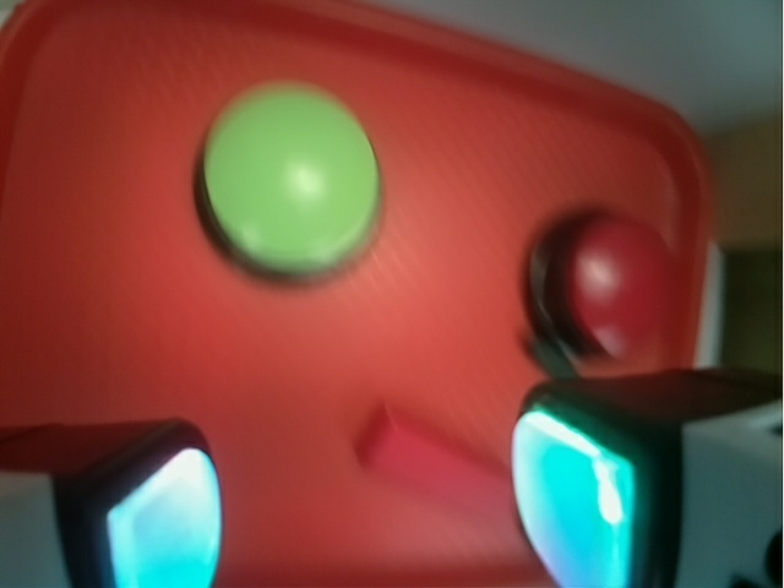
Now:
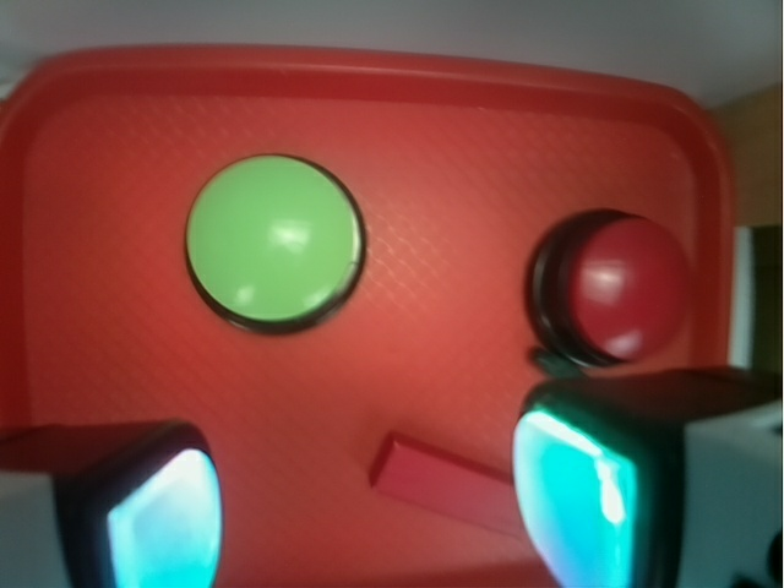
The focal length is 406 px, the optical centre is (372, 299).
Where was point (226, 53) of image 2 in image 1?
out of view
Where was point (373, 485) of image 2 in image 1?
[358, 461]
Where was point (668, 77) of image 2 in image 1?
[668, 94]
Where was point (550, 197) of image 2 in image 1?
[553, 189]
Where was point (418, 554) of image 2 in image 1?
[394, 533]
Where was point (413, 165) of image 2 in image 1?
[431, 135]
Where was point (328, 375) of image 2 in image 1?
[324, 336]
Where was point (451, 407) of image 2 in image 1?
[442, 382]
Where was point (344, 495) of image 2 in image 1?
[326, 466]
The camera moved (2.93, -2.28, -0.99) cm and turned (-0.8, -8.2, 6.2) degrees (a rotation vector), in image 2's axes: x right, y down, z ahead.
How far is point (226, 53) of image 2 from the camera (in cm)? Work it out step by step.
Same point in image 1: out of view, so can't triangulate
Depth by eye ≈ 19.1 cm
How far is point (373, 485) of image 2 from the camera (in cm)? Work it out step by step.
Same point in image 1: (358, 461)
Lens distortion: small
Without the rotation = (358, 461) rotated by (0.8, 8.2, -6.2) degrees = (433, 453)
Shift in x = 433 − 373 = 60 px
Pixels from centre = 433 − 372 = 61 px
Depth = (focal length × move right − pixels from centre × move ahead) ÷ shift = (406 × 2.93 − 61 × (-0.99)) ÷ 60 = (1189.58 − (-60.39)) ÷ 60 = 1249.97 ÷ 60 = 20.8 cm
